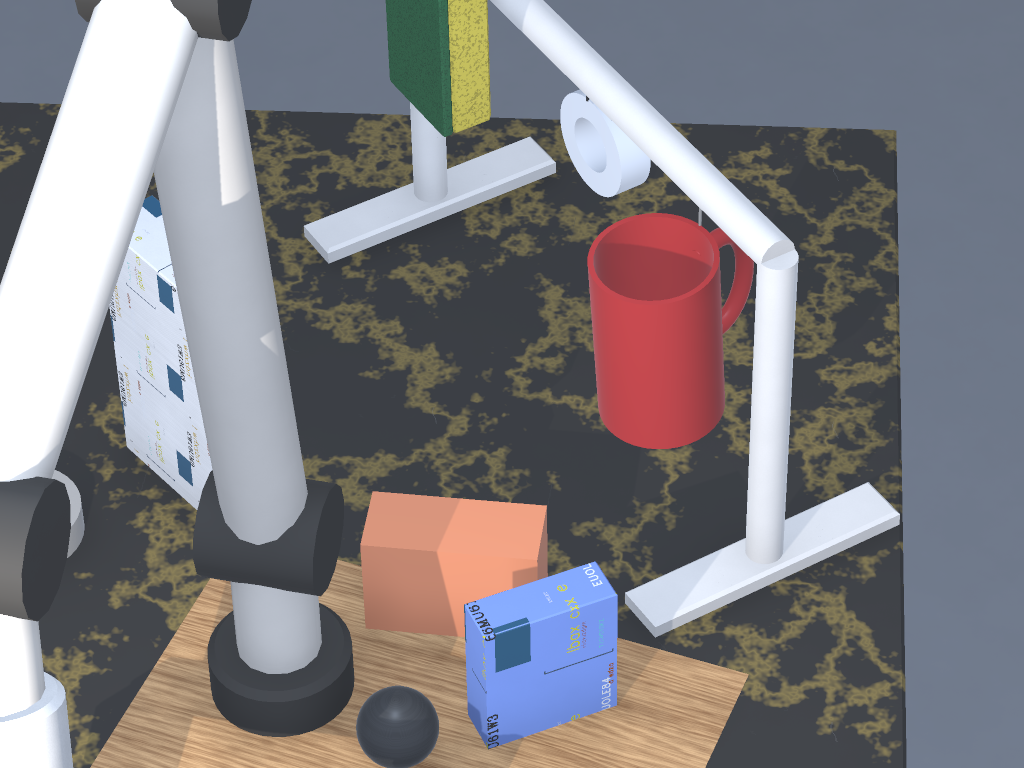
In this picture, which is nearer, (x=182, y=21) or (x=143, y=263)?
(x=182, y=21)

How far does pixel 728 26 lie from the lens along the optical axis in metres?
3.71

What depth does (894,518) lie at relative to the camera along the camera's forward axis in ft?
6.38

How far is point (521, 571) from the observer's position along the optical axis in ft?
6.08

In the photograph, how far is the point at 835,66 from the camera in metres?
3.66

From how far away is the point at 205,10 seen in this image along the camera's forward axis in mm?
1448

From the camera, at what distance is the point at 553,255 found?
6.966 ft

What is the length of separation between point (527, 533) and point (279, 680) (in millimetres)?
152

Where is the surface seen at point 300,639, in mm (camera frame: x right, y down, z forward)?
(-109, 131, 1819)

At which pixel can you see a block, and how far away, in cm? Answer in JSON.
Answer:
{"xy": [445, 558], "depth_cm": 185.6}

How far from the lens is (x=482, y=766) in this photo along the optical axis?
1.83 meters

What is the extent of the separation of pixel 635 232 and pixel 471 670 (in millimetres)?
245

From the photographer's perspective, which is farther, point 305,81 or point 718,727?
point 305,81

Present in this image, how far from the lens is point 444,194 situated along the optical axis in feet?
7.04

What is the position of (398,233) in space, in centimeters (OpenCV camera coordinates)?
(-6.8, -9.1, 213.5)

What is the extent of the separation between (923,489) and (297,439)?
1.55 meters

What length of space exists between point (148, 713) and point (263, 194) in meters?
0.43

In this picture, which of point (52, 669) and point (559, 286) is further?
point (559, 286)

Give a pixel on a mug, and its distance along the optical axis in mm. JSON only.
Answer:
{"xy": [662, 327], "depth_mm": 1816}
